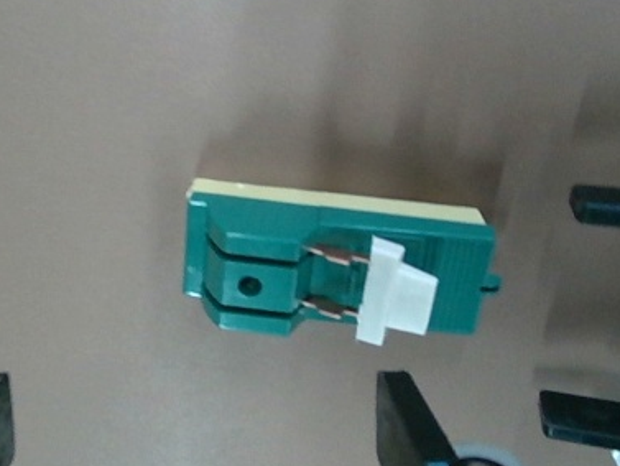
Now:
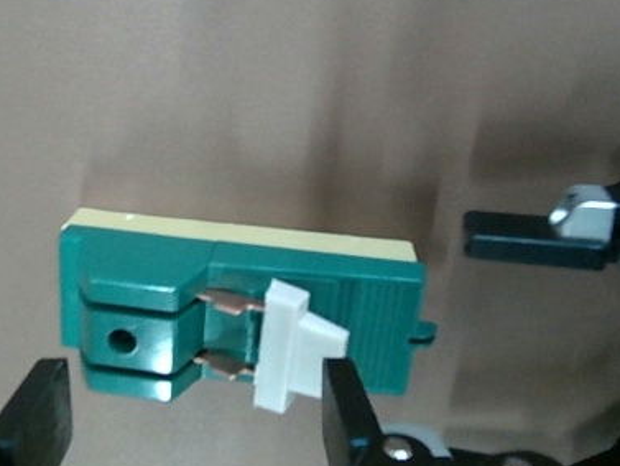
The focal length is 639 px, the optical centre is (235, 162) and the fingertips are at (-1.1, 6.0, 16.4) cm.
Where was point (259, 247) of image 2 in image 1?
[355, 211]
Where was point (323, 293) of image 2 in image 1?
[412, 249]
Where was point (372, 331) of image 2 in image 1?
[450, 281]
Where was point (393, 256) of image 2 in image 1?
[466, 219]
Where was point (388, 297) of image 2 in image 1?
[465, 252]
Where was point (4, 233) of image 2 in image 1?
[128, 200]
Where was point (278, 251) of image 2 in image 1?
[372, 214]
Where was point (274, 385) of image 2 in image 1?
[373, 323]
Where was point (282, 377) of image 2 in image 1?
[381, 316]
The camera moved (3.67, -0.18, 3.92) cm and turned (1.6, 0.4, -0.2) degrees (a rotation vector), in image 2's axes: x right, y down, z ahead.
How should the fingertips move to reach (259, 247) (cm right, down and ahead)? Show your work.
In image 1: (355, 211)
Lens distortion: small
With the camera's turn undone = (355, 211) rotated by (-1.6, -0.4, 0.2) degrees = (350, 229)
Disparity in x = 350 − 259 = 91 px
Pixels from centre = 350 − 235 = 115 px
Depth = (focal length × move right − pixels from centre × move ahead) / disparity = (639 × 3.67 − 115 × 3.92) / 91 = (2345.13 − 450.8) / 91 = 1894.33 / 91 = 20.8 cm
Right of the camera = (x − centre x) × depth / focal length = (259 − 235) × 20.8 / 639 = 0.8 cm
Down from the camera = (y − centre y) × depth / focal length = (247 − 162) × 20.8 / 639 = 2.8 cm
Offset = (right, down, depth) − fingertips = (0.8, 2.8, 20.8) − (-1.1, 6.0, 16.4) = (1.9, -3.2, 4.4) cm
Between the fingers? no
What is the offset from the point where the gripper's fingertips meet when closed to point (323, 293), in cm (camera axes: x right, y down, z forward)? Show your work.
In image 1: (412, 249)
Lens distortion: small
With the camera's turn undone = (412, 249) rotated by (-1.6, -0.4, 0.2) degrees = (408, 268)
Disparity in x = 408 − 323 = 85 px
Pixels from centre = 408 − 235 = 173 px
Depth = (focal length × move right − pixels from centre × move ahead) / disparity = (639 × 3.67 − 173 × 3.92) / 85 = (2345.13 − 678.16) / 85 = 1666.97 / 85 = 19.6 cm
Right of the camera = (x − centre x) × depth / focal length = (323 − 235) × 19.6 / 639 = 2.7 cm
Down from the camera = (y − centre y) × depth / focal length = (293 − 162) × 19.6 / 639 = 4.0 cm
Offset = (right, down, depth) − fingertips = (2.7, 4.0, 19.6) − (-1.1, 6.0, 16.4) = (3.8, -2.0, 3.2) cm
Between the fingers? no
